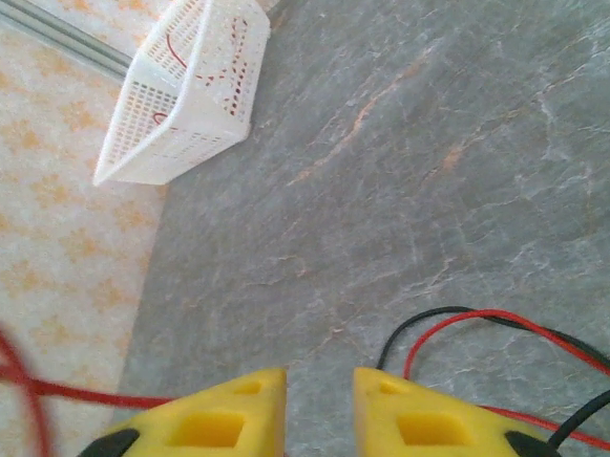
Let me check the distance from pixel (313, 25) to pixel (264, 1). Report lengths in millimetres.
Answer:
157
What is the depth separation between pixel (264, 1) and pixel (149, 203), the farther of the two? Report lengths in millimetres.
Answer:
174
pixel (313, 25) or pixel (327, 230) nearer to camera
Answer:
pixel (327, 230)
